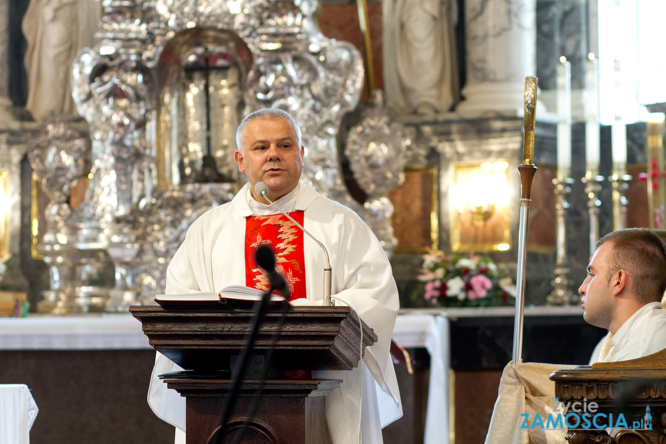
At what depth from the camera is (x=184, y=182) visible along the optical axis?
1530 cm

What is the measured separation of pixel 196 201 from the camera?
1466 centimetres

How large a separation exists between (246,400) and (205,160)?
32.7 ft

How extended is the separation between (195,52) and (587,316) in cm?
975

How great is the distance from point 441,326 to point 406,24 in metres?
4.86

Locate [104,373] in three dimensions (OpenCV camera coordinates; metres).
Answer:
(-1.66, 1.10, 12.48)

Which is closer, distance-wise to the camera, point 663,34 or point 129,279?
point 129,279

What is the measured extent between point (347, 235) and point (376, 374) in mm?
635

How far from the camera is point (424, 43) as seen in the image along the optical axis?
54.3ft

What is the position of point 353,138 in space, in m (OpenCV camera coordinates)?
(0.18, -0.76, 15.55)

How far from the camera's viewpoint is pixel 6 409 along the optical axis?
7788 millimetres

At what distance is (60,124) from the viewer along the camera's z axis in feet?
51.7

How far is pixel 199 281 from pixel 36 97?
430 inches

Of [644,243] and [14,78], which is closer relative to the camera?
[644,243]

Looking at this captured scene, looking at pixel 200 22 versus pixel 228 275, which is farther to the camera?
pixel 200 22

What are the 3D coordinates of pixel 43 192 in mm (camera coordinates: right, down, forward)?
(-2881, -298, 17023)

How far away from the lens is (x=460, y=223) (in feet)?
52.8

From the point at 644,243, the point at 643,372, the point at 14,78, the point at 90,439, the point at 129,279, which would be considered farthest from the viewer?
the point at 14,78

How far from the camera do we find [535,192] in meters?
15.9

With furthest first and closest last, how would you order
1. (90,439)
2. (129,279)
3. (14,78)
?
1. (14,78)
2. (129,279)
3. (90,439)

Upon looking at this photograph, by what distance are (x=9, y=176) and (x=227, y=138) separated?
3.07 metres

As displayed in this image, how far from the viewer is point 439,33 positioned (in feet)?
54.7

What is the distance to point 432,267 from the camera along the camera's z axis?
14676 millimetres
